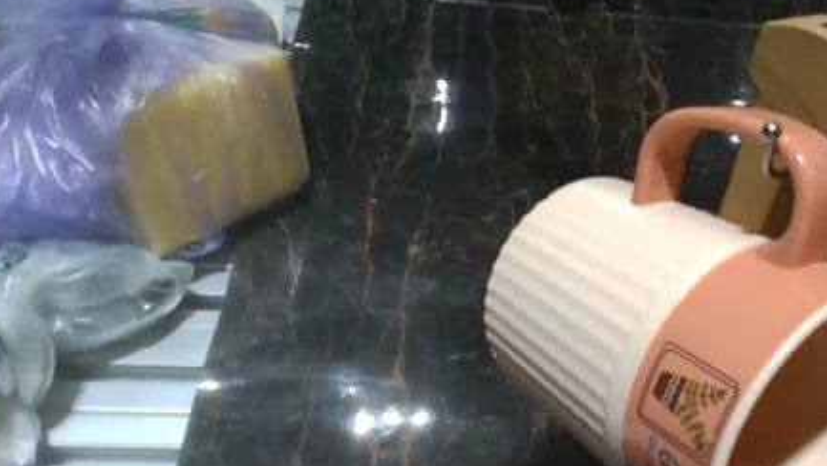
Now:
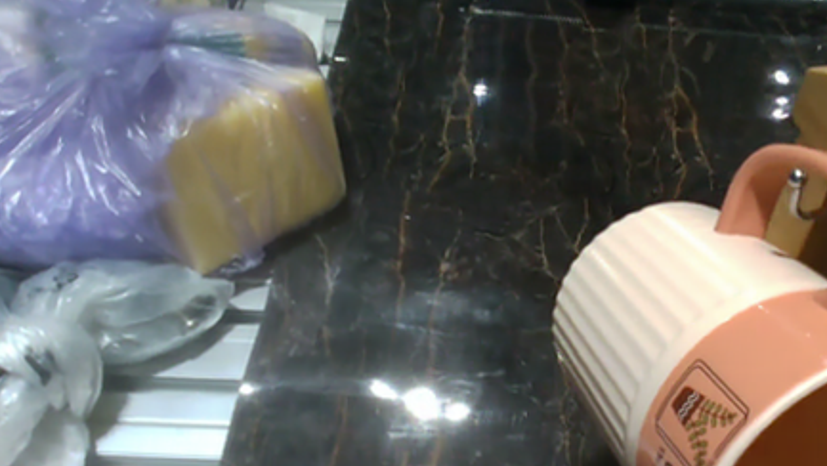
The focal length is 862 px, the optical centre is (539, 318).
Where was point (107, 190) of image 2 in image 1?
[58, 165]
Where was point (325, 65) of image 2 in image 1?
[286, 50]
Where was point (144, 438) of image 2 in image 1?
[99, 427]
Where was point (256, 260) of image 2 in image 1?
[216, 243]
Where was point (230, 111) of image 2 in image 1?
[188, 84]
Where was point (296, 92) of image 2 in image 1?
[257, 67]
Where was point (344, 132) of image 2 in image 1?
[306, 116]
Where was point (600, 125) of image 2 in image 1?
[569, 109]
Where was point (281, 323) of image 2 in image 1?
[244, 309]
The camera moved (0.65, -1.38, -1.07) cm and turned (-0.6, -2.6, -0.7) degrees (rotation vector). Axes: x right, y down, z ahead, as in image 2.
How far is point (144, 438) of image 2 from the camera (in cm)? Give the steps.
In image 1: (99, 427)
Lens distortion: small
Corrected for the turn = (99, 427) rotated by (0.6, 2.6, 0.7) degrees = (147, 411)
Parallax in y = 411 - 438 = -27 px
Pixels from centre = 411 - 318 = 93 px
Depth = (focal length * move down - pixels from centre * move ahead) / parallax = (862 * (-1.38) - 93 * (-1.07)) / (-27) = (-1189.56 - (-99.51)) / (-27) = -1090.05 / (-27) = 40.4 cm
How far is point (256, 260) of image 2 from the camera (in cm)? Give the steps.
In image 1: (216, 243)
Lens distortion: small
Corrected for the turn = (216, 243) rotated by (0.6, 2.6, 0.7) degrees = (261, 231)
Parallax in y = 231 - 260 = -29 px
Pixels from centre = 231 - 318 = -87 px
Depth = (focal length * move down - pixels from centre * move ahead) / parallax = (862 * (-1.38) - (-87) * (-1.07)) / (-29) = (-1189.56 - 93.09) / (-29) = -1282.65 / (-29) = 44.2 cm
